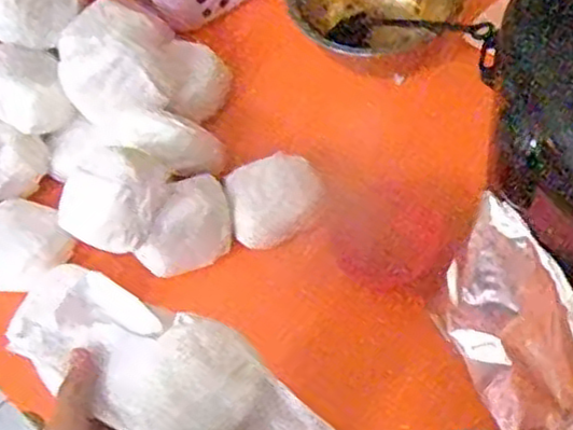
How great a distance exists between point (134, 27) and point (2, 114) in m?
0.140

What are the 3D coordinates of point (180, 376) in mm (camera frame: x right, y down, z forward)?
(-62, 97, 461)

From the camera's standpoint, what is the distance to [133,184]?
0.611 meters

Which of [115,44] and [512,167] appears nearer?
[512,167]

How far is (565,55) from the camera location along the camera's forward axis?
1.481ft

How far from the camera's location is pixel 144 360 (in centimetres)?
46.5

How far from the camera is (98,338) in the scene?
484mm

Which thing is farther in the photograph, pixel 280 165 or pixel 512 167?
pixel 280 165

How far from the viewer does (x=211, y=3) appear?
800 millimetres

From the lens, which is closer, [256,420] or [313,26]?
[256,420]

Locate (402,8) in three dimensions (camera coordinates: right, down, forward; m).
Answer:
(0.124, -0.219, 0.790)

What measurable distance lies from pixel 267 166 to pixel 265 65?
0.143m

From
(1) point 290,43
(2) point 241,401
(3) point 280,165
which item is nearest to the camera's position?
(2) point 241,401

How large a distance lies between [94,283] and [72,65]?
292mm

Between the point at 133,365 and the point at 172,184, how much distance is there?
8.70 inches

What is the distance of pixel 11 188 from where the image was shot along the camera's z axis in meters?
0.744

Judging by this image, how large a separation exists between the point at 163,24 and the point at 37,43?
0.414ft

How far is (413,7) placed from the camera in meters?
0.787

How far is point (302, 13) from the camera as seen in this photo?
2.588ft

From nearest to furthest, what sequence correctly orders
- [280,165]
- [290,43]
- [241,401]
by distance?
1. [241,401]
2. [280,165]
3. [290,43]

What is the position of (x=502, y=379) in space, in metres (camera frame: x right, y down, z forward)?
(0.162, 0.124, 0.540)

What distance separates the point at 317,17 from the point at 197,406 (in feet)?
1.550

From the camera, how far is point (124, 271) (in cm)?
68.8
